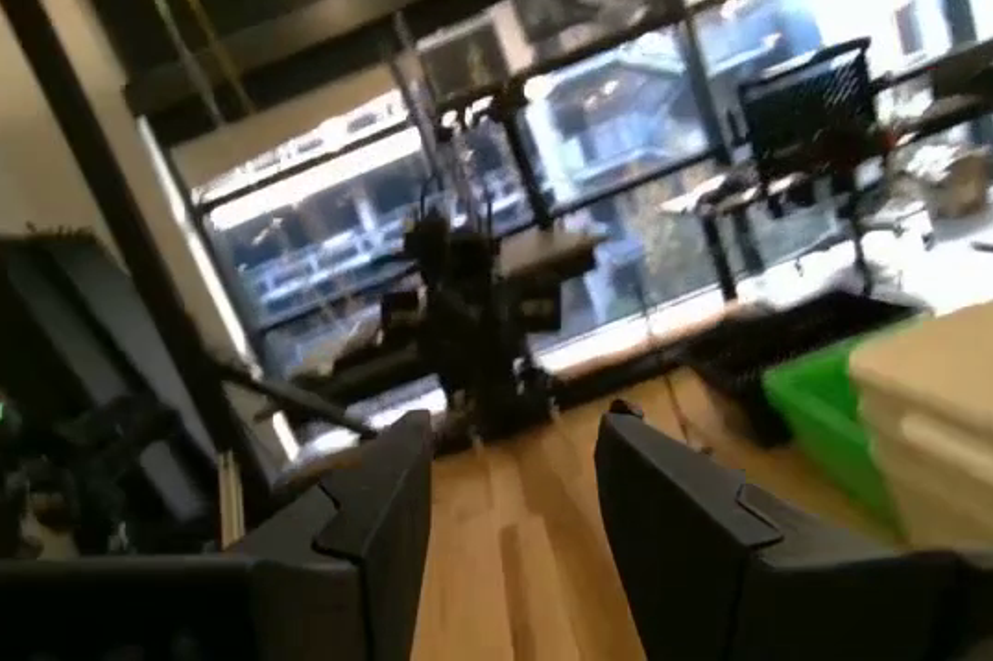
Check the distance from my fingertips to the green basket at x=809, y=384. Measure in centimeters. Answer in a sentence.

Distance from the claw tips to the green basket at x=809, y=384 is estimated at 35.5 cm.

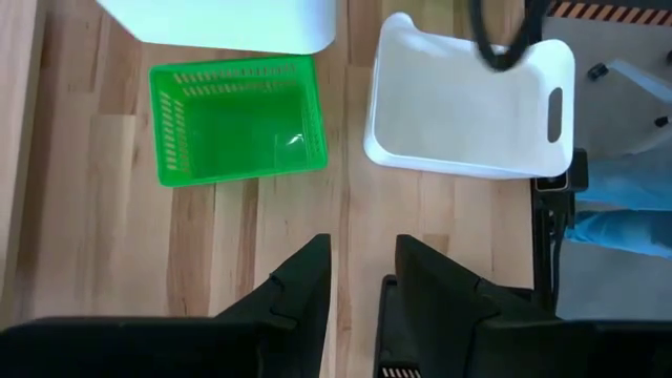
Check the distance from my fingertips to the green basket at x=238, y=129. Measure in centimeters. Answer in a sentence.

Distance from the claw tips to the green basket at x=238, y=129 is estimated at 29.7 cm.

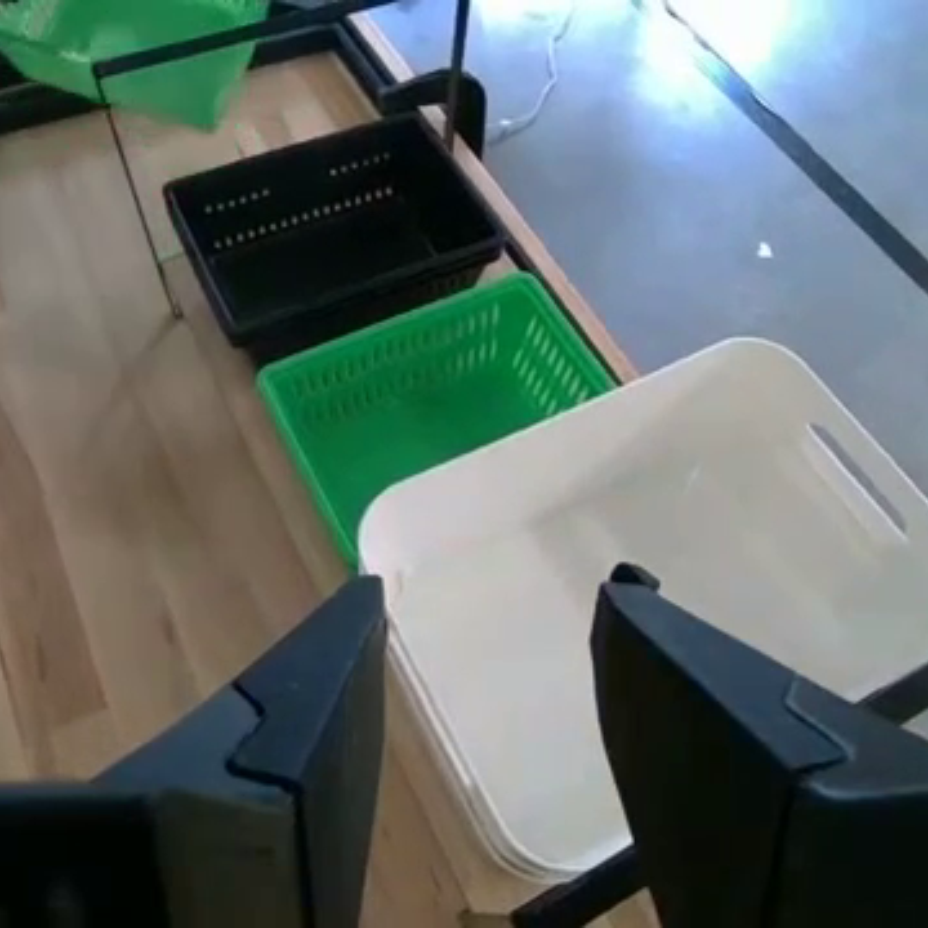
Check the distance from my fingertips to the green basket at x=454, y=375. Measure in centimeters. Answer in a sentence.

Distance from the claw tips to the green basket at x=454, y=375 is estimated at 36.0 cm.

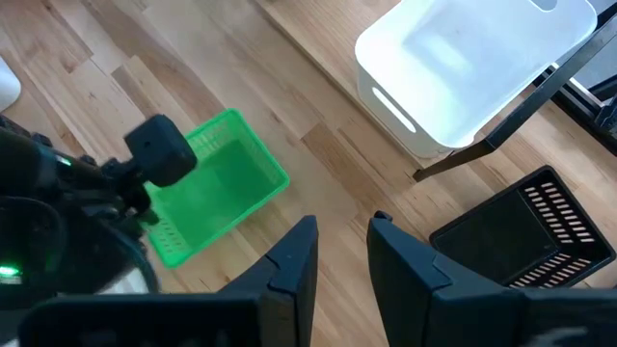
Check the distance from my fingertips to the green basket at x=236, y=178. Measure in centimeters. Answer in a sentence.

Distance from the claw tips to the green basket at x=236, y=178 is estimated at 30.9 cm.

